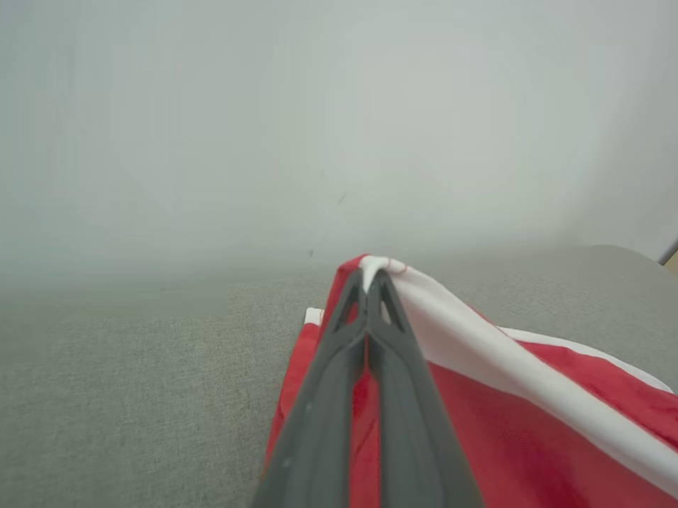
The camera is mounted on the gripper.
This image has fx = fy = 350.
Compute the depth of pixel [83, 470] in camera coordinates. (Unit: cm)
17.3 cm

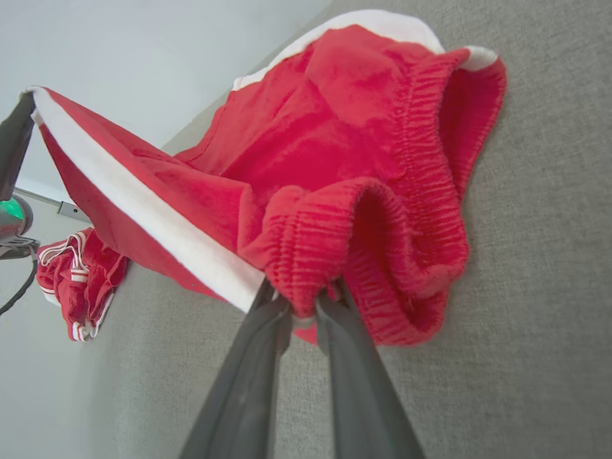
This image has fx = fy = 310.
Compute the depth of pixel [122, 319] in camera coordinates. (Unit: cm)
34.1 cm

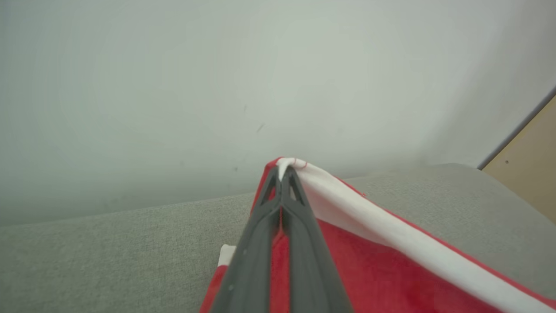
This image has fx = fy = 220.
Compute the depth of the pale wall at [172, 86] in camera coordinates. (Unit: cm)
23.8 cm

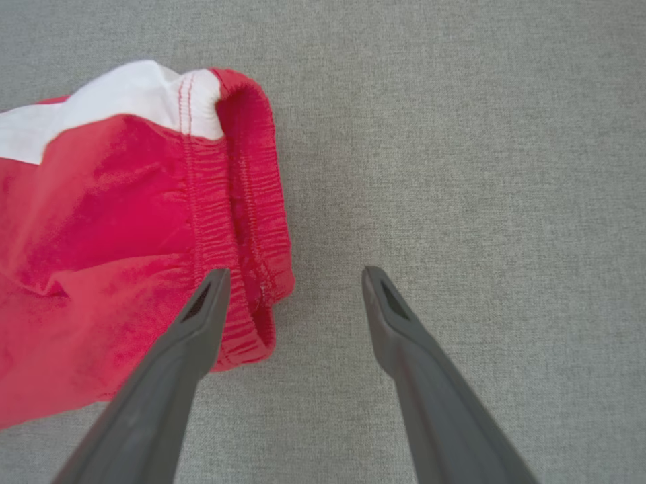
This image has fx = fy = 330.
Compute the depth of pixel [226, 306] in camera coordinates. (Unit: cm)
9.7 cm

